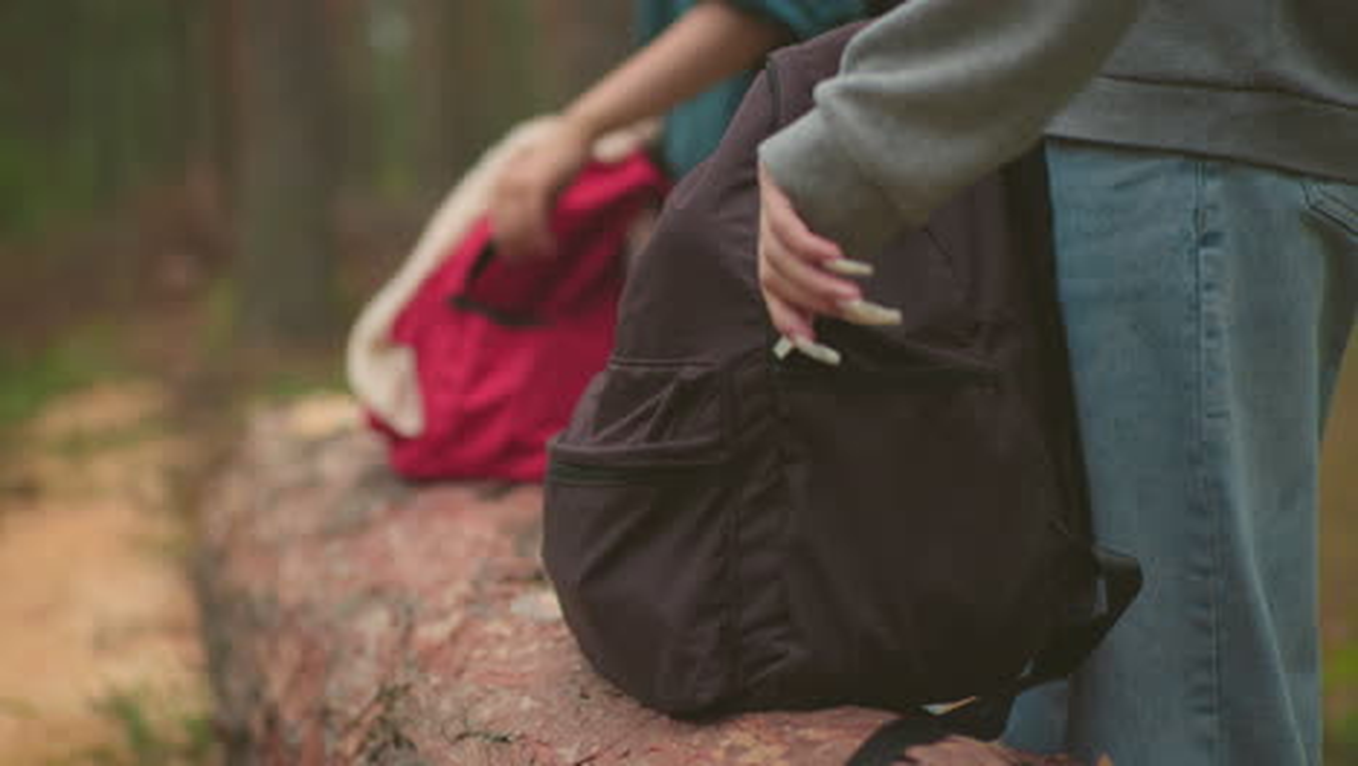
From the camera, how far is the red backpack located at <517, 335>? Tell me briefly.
1.53 m from the camera.
